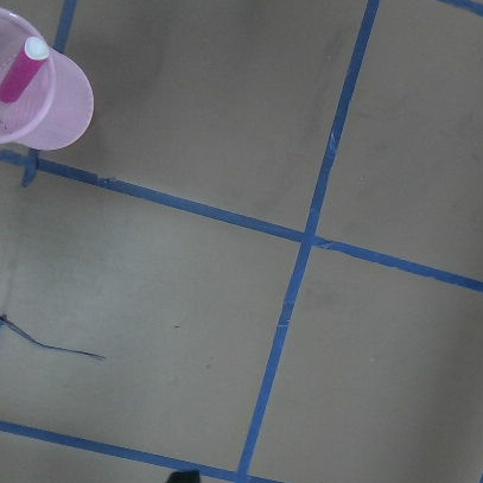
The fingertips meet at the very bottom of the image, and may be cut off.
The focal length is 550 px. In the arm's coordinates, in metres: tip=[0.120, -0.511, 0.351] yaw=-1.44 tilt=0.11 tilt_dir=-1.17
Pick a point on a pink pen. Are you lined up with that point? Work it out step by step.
Pink pen: pixel (33, 52)
Where the gripper would land: (300, 313)
Gap right in the image ≈ -0.174 m
Gap up in the image ≈ 0.194 m
Image right, in the arm's axes = (cos(yaw), sin(yaw)) = (cos(-1.44), sin(-1.44)) = (0.130, -0.991)
Image up, in the arm's axes = (-sin(yaw), cos(yaw)) = (0.991, 0.130)
Move = gap right · image right + gap up · image up = -0.174 · (0.130, -0.991) + 0.194 · (0.991, 0.130) = (0.170, 0.198) m
Goal = tip + move = (0.120, -0.511) + (0.170, 0.198) = (0.290, -0.313) m
Length of the move = √(0.170² + 0.198²) = 0.261 m
Lined up (within 0.02 m)? 0.261 ≥ 0.02, so no
